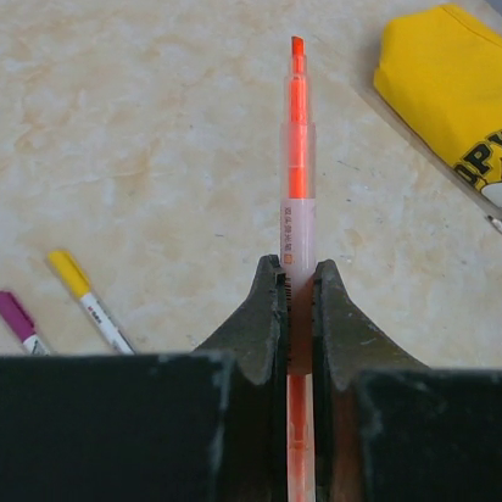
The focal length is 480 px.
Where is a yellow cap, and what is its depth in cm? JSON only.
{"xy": [74, 279], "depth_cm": 35.7}
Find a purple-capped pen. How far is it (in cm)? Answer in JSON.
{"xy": [5, 301], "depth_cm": 33.7}
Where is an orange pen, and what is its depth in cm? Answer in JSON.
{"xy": [297, 206], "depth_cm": 12.7}
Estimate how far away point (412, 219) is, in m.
0.48
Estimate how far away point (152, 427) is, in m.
0.03
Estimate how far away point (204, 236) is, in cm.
41.0
